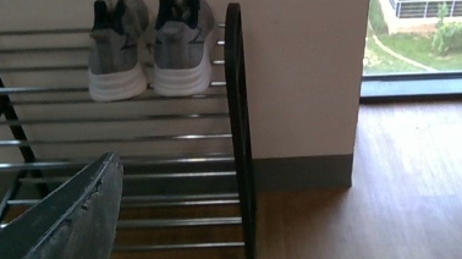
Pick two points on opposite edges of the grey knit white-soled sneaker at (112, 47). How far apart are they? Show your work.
Actual span ≈ 6.0 cm
Opposite edges: (91, 47), (137, 48)
Span in the image = √((137 − 91)² + (48 − 47)²) = 46 px
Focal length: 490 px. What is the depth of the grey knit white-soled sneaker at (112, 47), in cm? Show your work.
Distance from the camera = focal length × actual span / span in the image = 490 × 6.0 / 46 = 63.9 cm
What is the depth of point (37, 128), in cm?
88.6
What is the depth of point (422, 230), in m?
0.988
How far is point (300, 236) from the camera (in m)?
0.978
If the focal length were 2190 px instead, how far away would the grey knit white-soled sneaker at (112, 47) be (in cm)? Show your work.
Distance from the camera = focal length × actual span / span in the image = 2190 × 6.0 / 46 = 285.7 cm
